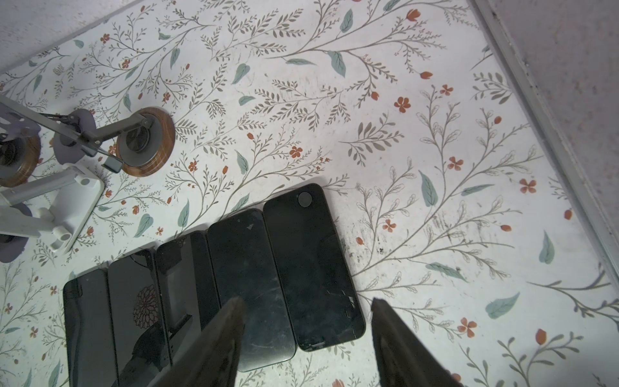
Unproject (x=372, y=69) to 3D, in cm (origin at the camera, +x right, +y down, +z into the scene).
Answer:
(7.5, -12.8, 25.2)

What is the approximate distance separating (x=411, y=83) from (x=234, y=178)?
22.9 cm

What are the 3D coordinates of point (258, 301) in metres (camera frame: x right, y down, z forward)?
(-0.051, 0.111, 0.226)

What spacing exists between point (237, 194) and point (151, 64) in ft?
0.811

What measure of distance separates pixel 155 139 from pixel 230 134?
0.345ft

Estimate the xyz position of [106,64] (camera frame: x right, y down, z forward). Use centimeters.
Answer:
(-32.6, -18.8, 34.9)

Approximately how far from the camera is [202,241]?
25.0cm

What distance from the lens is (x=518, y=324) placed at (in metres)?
0.184

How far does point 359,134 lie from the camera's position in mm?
242

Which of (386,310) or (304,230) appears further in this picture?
(304,230)

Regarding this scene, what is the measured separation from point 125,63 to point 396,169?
43.0 centimetres

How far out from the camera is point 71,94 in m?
0.354

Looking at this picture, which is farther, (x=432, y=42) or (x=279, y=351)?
(x=432, y=42)

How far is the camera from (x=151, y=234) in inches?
10.94

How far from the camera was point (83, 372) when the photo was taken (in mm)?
259

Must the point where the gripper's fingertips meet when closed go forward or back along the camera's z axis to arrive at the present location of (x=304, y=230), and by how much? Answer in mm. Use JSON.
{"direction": "forward", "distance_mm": 132}

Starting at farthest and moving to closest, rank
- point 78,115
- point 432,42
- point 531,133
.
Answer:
1. point 78,115
2. point 432,42
3. point 531,133

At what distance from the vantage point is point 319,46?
0.272m

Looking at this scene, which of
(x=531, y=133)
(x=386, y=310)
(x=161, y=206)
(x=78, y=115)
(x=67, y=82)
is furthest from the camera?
(x=67, y=82)

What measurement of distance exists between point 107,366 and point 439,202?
0.410m

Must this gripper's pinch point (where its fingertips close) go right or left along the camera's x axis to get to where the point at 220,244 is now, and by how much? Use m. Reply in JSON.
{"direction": "left", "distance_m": 0.097}

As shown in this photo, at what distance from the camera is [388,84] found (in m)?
0.245

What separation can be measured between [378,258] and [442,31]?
9.62 inches

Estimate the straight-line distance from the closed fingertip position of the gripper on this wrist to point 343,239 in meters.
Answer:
0.138

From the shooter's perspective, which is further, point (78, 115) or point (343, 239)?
point (78, 115)

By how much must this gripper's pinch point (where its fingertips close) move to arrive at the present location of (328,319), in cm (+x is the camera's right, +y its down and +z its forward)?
(2.1, 6.8, 11.4)

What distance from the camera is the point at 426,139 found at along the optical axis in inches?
8.89
